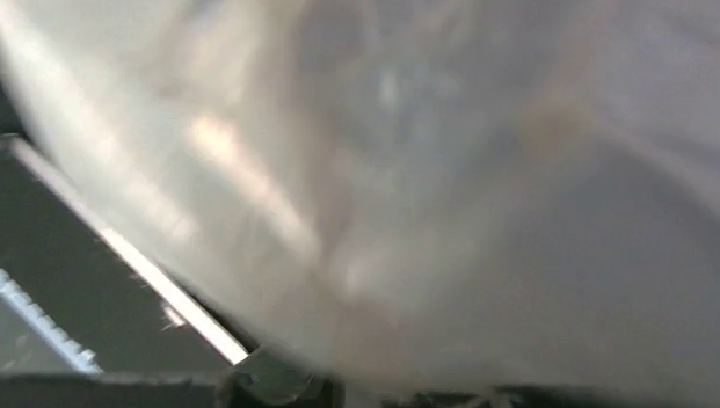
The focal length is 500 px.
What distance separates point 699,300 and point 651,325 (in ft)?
0.100

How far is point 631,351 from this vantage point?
0.277 m

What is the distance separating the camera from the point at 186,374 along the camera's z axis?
29.5 cm

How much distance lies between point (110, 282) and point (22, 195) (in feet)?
0.268

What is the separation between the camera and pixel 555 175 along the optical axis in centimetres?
28.8

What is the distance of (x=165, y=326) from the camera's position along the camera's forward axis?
0.300 m

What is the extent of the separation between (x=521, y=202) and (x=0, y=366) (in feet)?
1.094

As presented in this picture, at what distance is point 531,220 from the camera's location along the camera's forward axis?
0.945 feet

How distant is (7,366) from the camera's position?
1.002 feet

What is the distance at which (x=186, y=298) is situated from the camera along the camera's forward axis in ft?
0.988

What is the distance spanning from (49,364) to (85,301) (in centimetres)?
4.4

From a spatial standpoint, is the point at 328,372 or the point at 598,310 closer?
the point at 328,372

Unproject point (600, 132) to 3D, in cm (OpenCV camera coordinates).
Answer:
(13.8, -4.1, 28.6)

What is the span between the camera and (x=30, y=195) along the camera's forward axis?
0.317 m

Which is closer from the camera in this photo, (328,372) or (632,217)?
(328,372)

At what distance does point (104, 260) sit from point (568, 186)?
282 millimetres

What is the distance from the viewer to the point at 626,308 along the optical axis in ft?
0.914

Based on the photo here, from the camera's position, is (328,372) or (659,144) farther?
(659,144)

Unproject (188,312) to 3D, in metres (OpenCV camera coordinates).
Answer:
(-0.103, 0.065, 0.300)

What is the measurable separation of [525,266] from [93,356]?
0.265 metres

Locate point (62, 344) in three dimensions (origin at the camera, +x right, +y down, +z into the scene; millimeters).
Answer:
(-183, 87, 304)
